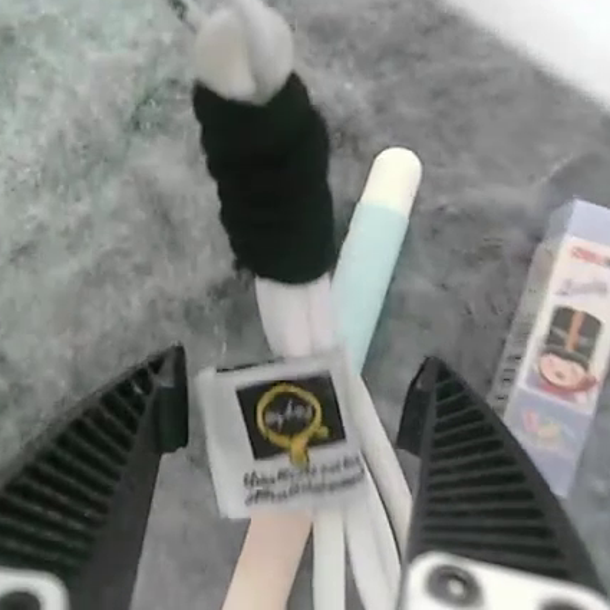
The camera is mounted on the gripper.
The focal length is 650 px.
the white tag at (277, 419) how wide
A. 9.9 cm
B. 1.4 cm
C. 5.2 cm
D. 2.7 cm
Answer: D
